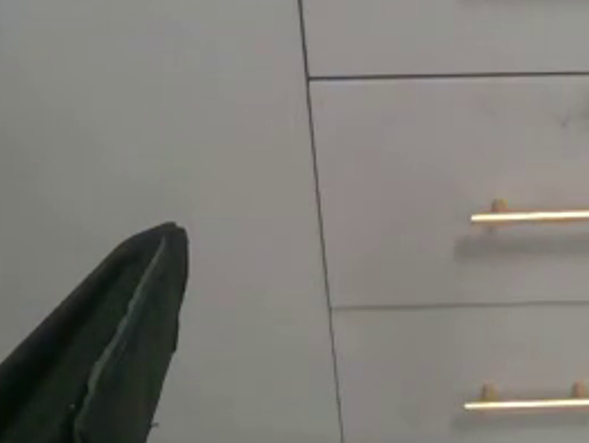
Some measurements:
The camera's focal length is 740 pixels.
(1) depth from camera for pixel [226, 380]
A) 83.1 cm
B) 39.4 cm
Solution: A) 83.1 cm
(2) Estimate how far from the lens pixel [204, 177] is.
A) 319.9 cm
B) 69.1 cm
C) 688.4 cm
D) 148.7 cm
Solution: B) 69.1 cm
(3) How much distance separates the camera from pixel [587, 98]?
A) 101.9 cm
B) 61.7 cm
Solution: B) 61.7 cm
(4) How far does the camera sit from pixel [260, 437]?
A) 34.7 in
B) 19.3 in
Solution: A) 34.7 in
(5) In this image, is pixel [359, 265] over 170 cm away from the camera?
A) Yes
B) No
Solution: B) No
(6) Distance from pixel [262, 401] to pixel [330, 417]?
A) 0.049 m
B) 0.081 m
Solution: B) 0.081 m
